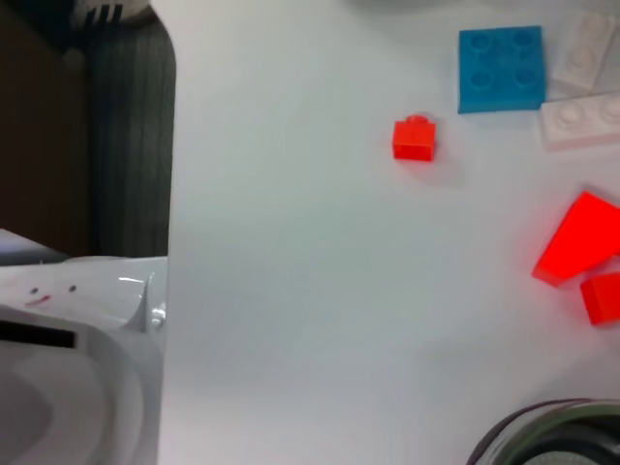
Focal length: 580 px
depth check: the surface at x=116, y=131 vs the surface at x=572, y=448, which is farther the surface at x=116, y=131
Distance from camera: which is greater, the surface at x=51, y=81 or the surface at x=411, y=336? the surface at x=51, y=81
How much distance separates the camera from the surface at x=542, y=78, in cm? about 22 cm
